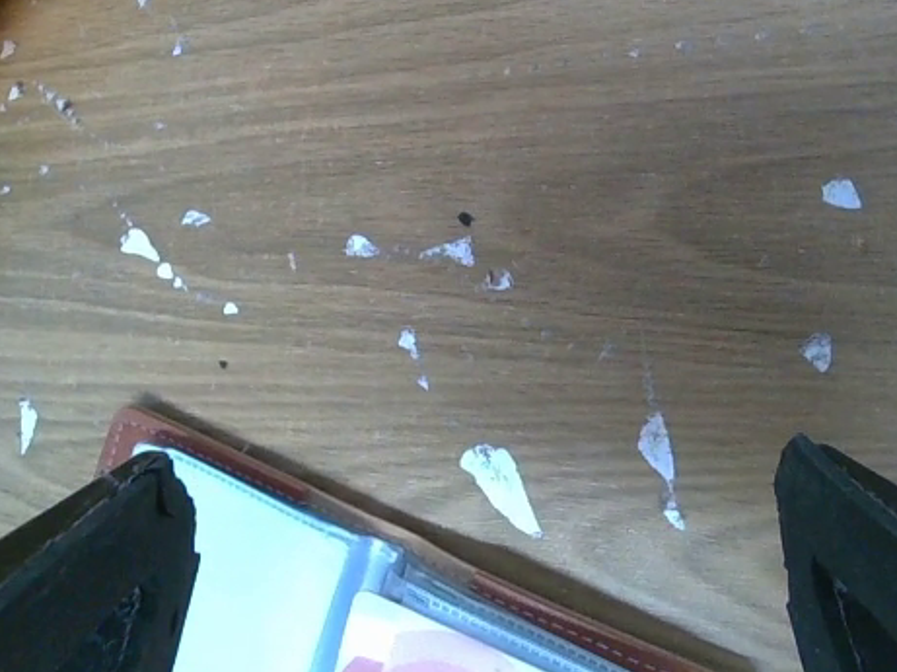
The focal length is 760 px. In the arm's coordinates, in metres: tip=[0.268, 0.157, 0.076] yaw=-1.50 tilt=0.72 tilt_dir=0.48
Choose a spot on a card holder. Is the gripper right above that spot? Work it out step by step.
Card holder: pixel (308, 577)
Going straight down, the gripper lands at: (591, 445)
Error right in the picture ≈ -0.060 m
Error up in the picture ≈ -0.028 m
Picture right, in the arm's axes = (cos(yaw), sin(yaw)) = (cos(-1.50), sin(-1.50)) = (0.071, -0.997)
Picture up, in the arm's axes = (-sin(yaw), cos(yaw)) = (0.997, 0.071)
Move = error right × picture right + error up × picture up = -0.060 × (0.071, -0.997) + (-0.028) × (0.997, 0.071) = (-0.032, 0.058) m
Goal = tip + move = (0.268, 0.157) + (-0.032, 0.058) = (0.236, 0.215) m
Distance to move = √((-0.032)² + 0.058²) = 0.066 m
Lined up (within 0.02 m)? 0.066 ≥ 0.02, so no
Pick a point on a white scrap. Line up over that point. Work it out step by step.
White scrap: pixel (493, 470)
Going straight down, the gripper lands at: (591, 445)
Error right in the picture ≈ -0.021 m
Error up in the picture ≈ -0.005 m
Picture right, in the arm's axes = (cos(yaw), sin(yaw)) = (cos(-1.50), sin(-1.50)) = (0.071, -0.997)
Picture up, in the arm's axes = (-sin(yaw), cos(yaw)) = (0.997, 0.071)
Move = error right × picture right + error up × picture up = -0.021 × (0.071, -0.997) + (-0.005) × (0.997, 0.071) = (-0.006, 0.021) m
Goal = tip + move = (0.268, 0.157) + (-0.006, 0.021) = (0.262, 0.178) m
Distance to move = √((-0.006)² + 0.021²) = 0.022 m
Already lined up (within 0.02 m)? 0.022 ≥ 0.02, so no
